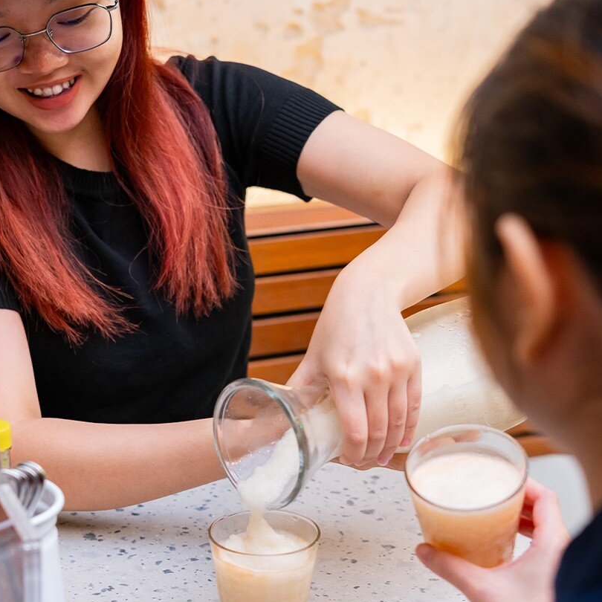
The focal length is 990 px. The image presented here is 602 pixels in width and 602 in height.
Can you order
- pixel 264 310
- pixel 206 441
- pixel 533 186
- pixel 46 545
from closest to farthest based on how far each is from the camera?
1. pixel 533 186
2. pixel 46 545
3. pixel 206 441
4. pixel 264 310

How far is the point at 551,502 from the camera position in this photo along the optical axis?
89 centimetres

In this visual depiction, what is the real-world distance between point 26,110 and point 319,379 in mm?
587

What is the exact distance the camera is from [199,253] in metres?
1.50

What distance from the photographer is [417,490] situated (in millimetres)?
809

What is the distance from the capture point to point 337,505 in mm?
1218

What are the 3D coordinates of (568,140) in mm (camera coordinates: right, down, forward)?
(141, -85, 525)

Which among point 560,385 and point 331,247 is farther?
point 331,247

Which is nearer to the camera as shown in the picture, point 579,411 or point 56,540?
point 579,411

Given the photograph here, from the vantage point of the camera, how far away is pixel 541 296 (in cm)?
54

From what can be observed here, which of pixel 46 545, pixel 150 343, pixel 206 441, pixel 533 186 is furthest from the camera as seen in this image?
pixel 150 343

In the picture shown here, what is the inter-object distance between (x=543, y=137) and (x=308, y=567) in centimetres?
54

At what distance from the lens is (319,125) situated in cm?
157

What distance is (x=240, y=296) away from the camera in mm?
1594

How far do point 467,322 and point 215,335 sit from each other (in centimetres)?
57

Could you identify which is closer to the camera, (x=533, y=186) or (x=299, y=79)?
(x=533, y=186)

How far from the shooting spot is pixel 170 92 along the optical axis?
5.19 feet

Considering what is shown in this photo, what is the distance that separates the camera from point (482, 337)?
64cm

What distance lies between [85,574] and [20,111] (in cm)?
62

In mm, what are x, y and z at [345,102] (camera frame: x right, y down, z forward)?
(128, -563, 2809)

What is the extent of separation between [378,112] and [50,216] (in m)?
1.60

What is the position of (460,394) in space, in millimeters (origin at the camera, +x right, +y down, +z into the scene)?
(169, 98, 1058)

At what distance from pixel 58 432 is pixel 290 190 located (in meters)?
0.62
